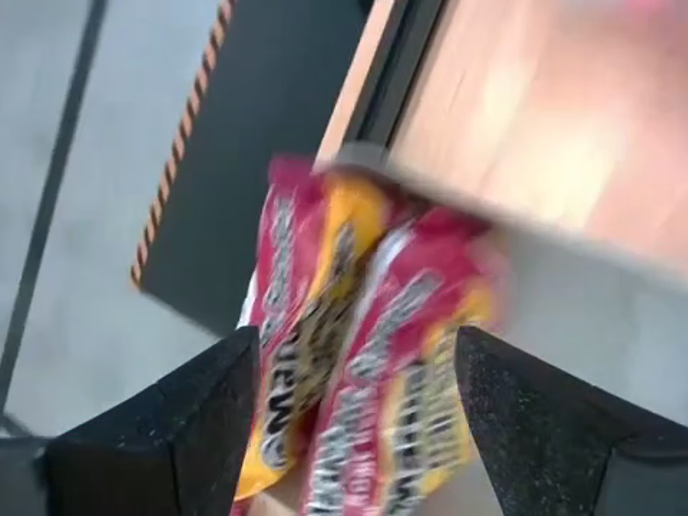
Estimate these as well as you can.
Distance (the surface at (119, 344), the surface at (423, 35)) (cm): 131.6
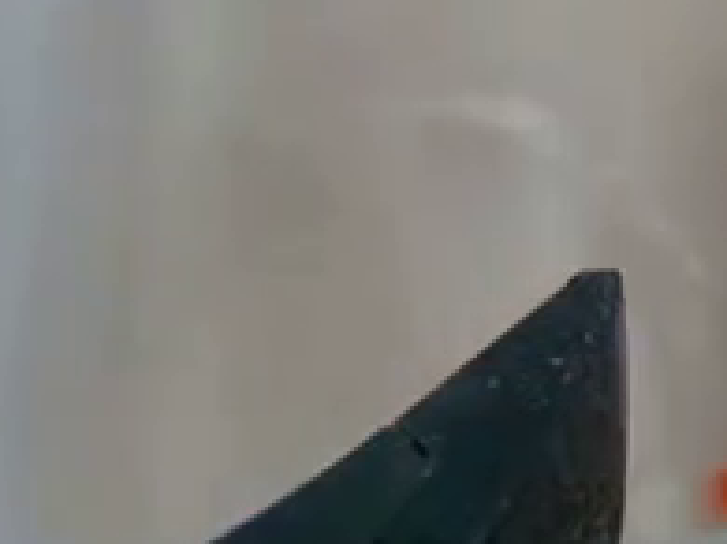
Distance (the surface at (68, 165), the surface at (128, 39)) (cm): 2.4
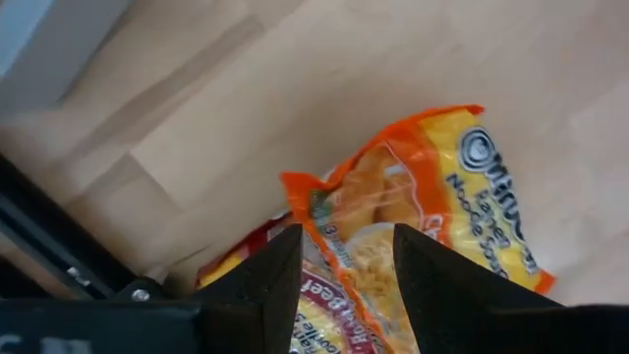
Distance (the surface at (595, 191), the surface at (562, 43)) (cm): 9.8
